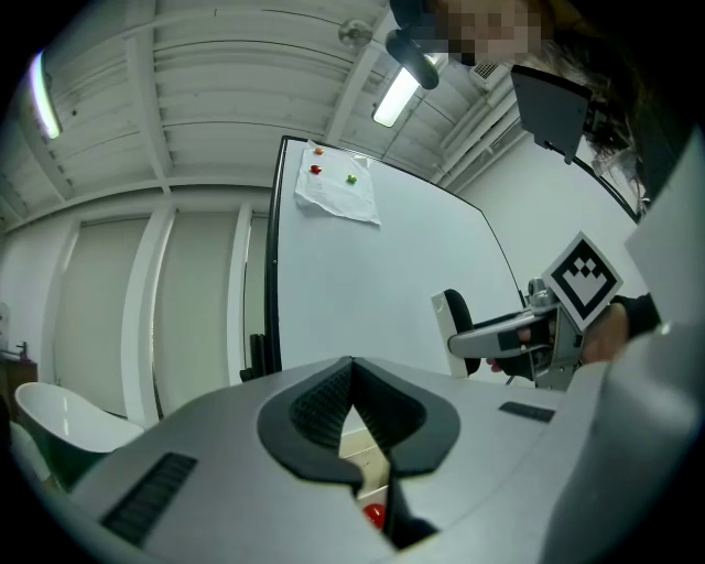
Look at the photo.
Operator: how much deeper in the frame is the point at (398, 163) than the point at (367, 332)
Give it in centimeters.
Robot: 146.2 cm.
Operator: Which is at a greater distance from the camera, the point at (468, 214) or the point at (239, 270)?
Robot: The point at (239, 270).
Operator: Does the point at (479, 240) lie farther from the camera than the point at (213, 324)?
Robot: No.
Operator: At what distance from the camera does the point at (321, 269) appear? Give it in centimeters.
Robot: 29.2 cm.
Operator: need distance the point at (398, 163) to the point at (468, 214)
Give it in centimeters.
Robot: 146.3 cm.
